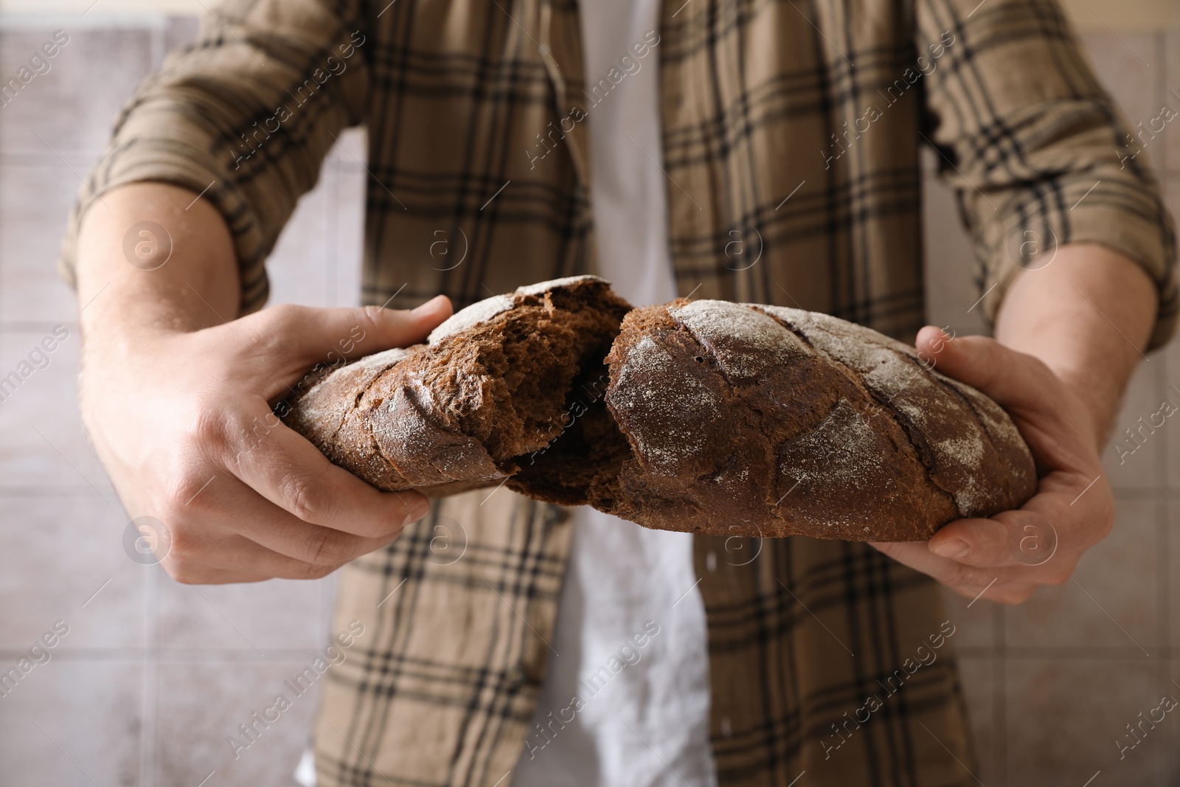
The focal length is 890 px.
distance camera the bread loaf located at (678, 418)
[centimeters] 32.4 cm
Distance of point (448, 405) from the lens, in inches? 12.7 in
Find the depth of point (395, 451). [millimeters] 330 mm
